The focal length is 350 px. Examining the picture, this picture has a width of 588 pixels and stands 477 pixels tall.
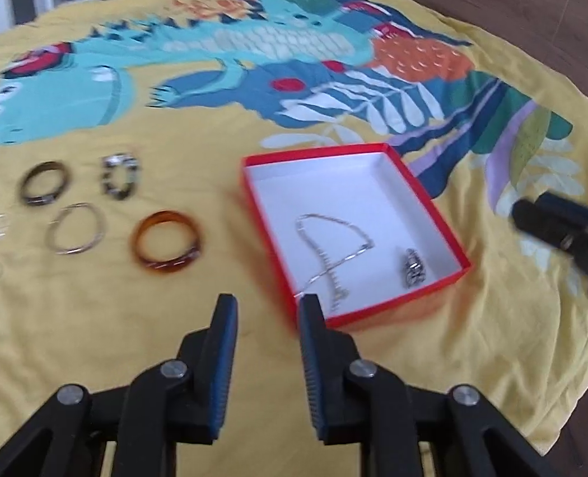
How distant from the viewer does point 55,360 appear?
0.24 metres

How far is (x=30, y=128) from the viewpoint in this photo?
414 mm

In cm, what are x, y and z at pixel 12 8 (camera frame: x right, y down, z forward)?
(-140.4, -114.0, 98.5)

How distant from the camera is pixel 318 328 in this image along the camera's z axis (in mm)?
102

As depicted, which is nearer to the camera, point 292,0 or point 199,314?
point 199,314

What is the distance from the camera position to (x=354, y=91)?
1.919ft

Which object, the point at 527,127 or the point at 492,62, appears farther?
the point at 492,62

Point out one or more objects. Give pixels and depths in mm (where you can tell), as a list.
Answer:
- dark bangle (43, 183)
- black-and-silver bracelet (120, 175)
- small silver charm (411, 274): 359 mm
- red-walled white box (338, 196): 420 mm
- amber bangle (168, 248)
- thin silver bangle (78, 229)

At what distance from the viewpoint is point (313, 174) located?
1.422 ft

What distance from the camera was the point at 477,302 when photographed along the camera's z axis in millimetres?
342

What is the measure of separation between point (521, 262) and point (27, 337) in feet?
1.89

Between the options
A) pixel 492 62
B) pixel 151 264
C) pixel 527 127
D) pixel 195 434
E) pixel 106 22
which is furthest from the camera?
pixel 106 22

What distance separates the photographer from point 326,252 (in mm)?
370

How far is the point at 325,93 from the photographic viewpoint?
550 millimetres

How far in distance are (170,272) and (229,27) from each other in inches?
27.07

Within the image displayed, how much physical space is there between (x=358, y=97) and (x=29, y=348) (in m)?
0.61

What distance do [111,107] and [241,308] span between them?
1.320ft

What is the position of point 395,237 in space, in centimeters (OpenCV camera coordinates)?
(12.0, 0.0, 39.6)
